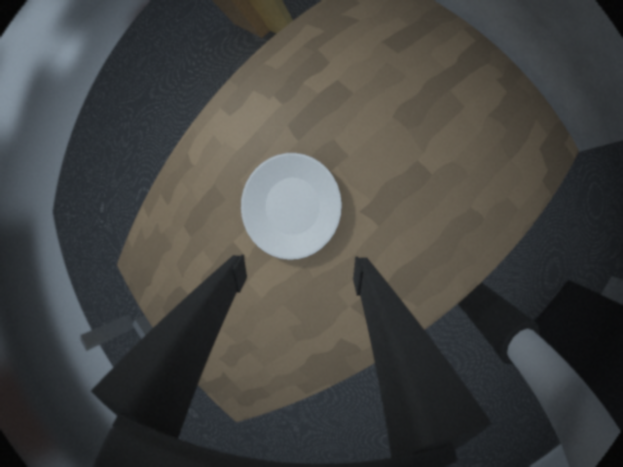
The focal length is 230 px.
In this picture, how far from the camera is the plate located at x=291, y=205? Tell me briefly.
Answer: Close to 33.6 cm.
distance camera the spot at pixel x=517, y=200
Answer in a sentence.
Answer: I'd say 24.9 cm.
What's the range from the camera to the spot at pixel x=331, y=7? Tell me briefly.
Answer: 28.2 cm or so.
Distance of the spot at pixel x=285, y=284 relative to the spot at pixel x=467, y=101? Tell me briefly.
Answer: ~41.4 cm
